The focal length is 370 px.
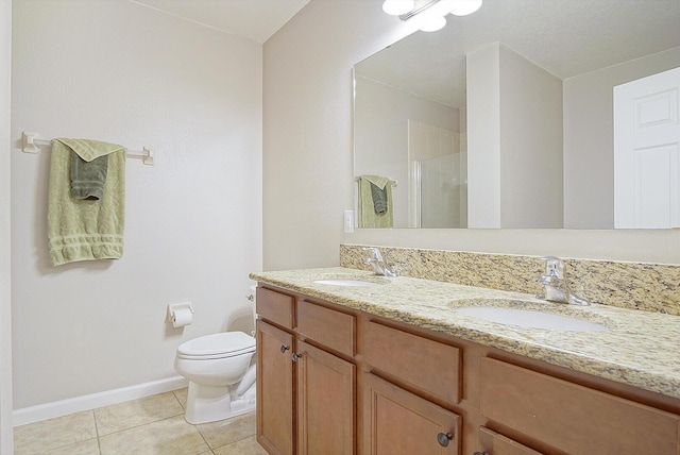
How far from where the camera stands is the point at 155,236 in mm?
2438

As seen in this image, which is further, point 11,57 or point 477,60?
point 11,57

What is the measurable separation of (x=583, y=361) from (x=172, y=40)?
9.41ft

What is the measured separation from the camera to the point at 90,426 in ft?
6.59

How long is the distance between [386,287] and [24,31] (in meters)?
2.42

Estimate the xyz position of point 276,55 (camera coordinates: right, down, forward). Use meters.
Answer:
(-0.47, -1.29, 2.74)

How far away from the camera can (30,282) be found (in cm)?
205

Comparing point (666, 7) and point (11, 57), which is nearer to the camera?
point (666, 7)

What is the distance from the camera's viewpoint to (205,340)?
2180mm

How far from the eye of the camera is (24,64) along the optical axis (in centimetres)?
203

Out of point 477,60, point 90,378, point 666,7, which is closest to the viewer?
point 666,7

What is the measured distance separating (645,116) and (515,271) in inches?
23.2

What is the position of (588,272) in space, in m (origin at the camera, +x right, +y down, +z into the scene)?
(0.76, 0.14, 1.11)

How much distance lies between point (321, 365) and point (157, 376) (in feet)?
5.63

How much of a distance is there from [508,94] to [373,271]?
3.19ft

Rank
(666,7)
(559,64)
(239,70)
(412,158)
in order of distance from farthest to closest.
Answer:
1. (239,70)
2. (412,158)
3. (559,64)
4. (666,7)

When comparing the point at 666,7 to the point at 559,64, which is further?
the point at 559,64

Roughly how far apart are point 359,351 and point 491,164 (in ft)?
2.90

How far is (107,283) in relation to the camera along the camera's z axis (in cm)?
228

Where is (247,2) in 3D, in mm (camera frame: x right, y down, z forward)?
(-601, -1454, 2365)

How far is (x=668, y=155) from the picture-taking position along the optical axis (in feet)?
3.31

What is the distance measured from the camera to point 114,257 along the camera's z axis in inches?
87.6

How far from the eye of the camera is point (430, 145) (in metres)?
1.70
